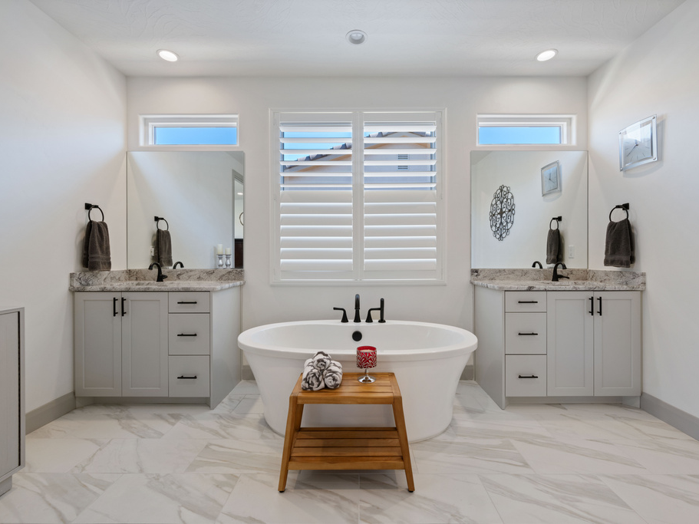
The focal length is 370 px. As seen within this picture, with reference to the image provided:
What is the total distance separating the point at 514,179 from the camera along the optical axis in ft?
10.2

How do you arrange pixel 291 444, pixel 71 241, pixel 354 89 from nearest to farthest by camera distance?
pixel 291 444, pixel 71 241, pixel 354 89

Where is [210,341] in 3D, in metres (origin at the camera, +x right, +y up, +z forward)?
(-0.98, -0.56, 2.65)

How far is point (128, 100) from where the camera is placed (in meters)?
3.18

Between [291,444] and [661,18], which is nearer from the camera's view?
[291,444]

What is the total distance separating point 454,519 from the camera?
1.50 m

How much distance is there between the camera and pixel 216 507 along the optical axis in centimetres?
159

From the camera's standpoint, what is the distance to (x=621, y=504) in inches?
61.7

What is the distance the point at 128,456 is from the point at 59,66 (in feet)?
8.13

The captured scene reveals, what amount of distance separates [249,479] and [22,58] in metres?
2.69

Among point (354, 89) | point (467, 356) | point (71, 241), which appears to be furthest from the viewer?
point (354, 89)

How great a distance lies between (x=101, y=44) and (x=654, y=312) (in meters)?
4.26

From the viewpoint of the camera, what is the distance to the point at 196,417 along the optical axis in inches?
98.1

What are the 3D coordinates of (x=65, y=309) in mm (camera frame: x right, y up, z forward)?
(-1936, -325, 2583)

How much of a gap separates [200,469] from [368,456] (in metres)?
0.86

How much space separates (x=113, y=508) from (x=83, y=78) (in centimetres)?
273

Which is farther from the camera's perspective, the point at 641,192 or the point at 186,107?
the point at 186,107

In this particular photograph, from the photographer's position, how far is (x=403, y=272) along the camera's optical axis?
3.17m

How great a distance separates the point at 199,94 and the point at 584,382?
3.73 metres

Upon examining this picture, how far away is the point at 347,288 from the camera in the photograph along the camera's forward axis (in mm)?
3167

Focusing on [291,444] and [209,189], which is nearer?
[291,444]

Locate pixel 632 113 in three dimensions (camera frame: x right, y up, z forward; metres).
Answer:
(2.01, 1.05, 2.60)

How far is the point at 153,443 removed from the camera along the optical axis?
2.15 m
